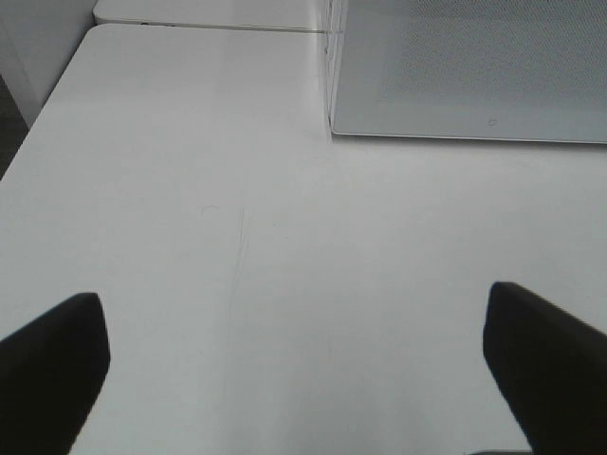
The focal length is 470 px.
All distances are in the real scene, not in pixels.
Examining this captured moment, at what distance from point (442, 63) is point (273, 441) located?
35.5 centimetres

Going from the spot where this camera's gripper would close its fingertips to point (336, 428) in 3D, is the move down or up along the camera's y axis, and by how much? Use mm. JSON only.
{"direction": "down", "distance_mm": 124}

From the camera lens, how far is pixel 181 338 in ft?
1.220

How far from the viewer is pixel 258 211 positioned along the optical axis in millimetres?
462

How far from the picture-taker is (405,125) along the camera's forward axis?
0.508m

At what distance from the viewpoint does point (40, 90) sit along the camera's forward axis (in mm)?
570

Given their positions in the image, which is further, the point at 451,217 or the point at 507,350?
the point at 451,217

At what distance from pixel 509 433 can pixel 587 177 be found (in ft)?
0.983

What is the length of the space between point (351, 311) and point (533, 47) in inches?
11.62

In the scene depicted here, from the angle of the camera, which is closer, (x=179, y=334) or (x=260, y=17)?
(x=179, y=334)

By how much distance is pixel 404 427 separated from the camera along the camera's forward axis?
0.333m

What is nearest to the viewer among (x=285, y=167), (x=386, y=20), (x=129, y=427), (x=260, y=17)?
(x=129, y=427)

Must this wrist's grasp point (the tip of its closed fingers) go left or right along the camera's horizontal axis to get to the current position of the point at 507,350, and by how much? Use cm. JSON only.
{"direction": "right", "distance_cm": 4.9}

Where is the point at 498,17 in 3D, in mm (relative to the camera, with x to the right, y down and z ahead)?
(172, -165, 413)

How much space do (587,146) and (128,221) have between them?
0.504 m

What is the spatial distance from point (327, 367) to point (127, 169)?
0.295 m

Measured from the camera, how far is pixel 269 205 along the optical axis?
0.468 metres

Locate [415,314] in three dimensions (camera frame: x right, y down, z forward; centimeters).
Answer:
(9.5, 9.0, 39.2)

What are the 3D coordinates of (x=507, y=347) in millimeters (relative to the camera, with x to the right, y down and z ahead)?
(49, 33, 111)

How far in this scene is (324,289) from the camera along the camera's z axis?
1.332ft

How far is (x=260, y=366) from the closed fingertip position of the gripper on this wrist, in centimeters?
25.7

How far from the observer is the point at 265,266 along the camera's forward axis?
42.0 centimetres

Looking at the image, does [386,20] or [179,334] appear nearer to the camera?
[179,334]

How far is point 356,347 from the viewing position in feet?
1.218

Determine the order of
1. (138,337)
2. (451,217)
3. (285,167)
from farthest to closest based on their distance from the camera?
1. (285,167)
2. (451,217)
3. (138,337)

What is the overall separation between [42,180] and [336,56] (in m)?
0.325

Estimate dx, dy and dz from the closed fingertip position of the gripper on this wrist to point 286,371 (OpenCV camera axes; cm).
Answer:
(-1.1, 9.3, 23.6)
